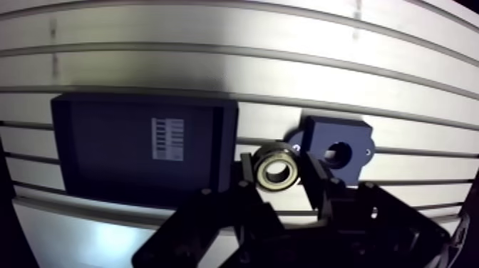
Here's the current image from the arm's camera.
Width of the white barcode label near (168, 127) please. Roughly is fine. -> My estimate is 35 millimeters.
